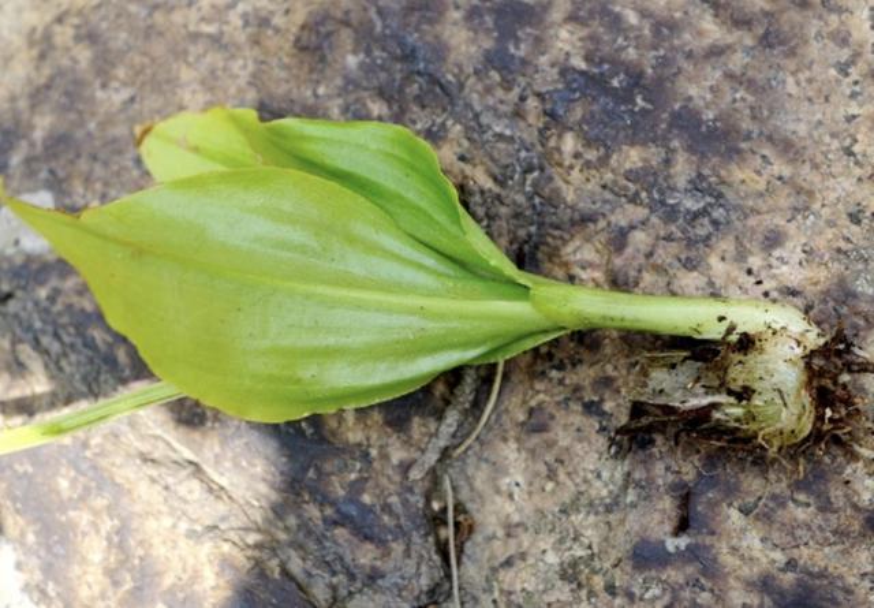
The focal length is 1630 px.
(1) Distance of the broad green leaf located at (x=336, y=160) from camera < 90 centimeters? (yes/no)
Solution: Yes
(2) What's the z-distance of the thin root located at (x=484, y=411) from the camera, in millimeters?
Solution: Estimated at 370 millimeters.
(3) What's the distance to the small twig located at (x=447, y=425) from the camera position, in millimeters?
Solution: 371 millimeters from the camera.
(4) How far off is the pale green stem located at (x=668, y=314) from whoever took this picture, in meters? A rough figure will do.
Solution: That's 0.34 meters.
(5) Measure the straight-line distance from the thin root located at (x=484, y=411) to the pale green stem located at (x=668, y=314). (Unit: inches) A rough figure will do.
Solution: Roughly 2 inches.
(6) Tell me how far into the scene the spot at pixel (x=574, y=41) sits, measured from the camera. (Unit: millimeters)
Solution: I'd estimate 372 millimeters.
